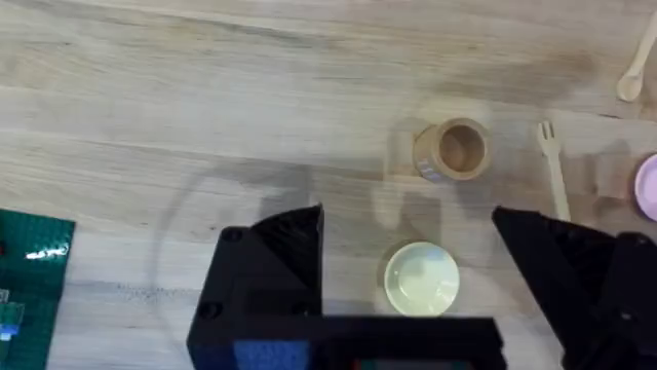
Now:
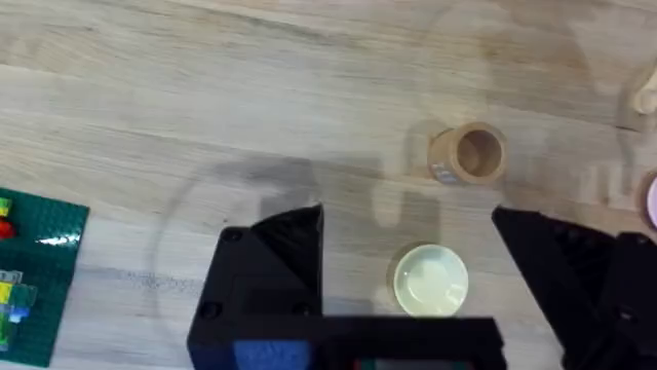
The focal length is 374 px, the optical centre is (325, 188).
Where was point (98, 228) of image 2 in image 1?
[85, 242]
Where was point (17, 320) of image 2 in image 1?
[8, 338]
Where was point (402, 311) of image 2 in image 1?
[395, 311]
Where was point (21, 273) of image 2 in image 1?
[7, 292]
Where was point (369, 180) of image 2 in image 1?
[354, 180]
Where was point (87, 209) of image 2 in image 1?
[73, 223]
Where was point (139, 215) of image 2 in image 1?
[125, 227]
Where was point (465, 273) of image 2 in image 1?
[456, 271]
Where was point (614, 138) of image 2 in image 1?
[599, 126]
